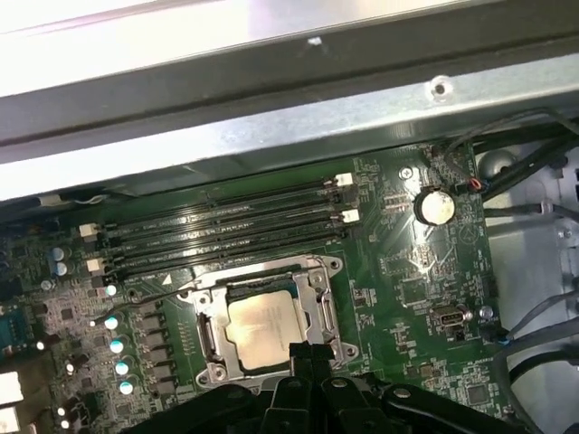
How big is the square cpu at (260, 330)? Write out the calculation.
True span ≈ 4.5 cm
Edges: (227, 338), (298, 323)
Span in pixels = √((298 - 227)² + (338 - 323)²) = 73 px
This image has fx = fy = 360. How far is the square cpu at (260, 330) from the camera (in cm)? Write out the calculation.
Depth = focal length × true span / span in pixels = 360 × 4.5 / 73 = 22.2 cm
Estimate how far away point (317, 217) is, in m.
0.218
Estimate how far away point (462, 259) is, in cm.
22.3
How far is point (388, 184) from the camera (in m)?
0.220
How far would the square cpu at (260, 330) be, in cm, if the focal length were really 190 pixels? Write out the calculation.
Depth = focal length × true span / span in pixels = 190 × 4.5 / 73 = 11.7 cm
